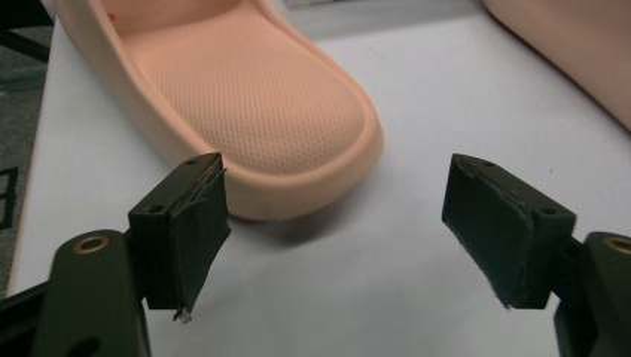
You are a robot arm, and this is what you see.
Input: Quick one: depth of the spot at (493, 51)?
Output: 8.6 in
Input: Camera distance of the spot at (561, 115)?
Output: 7.3 in
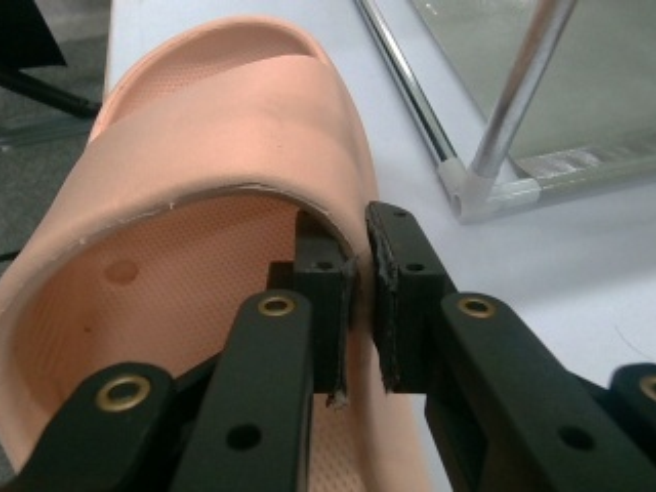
Input: Quick one: depth of the spot at (189, 23)?
Output: 10.7 in
Input: Camera distance of the spot at (652, 27)?
Output: 10.1 in
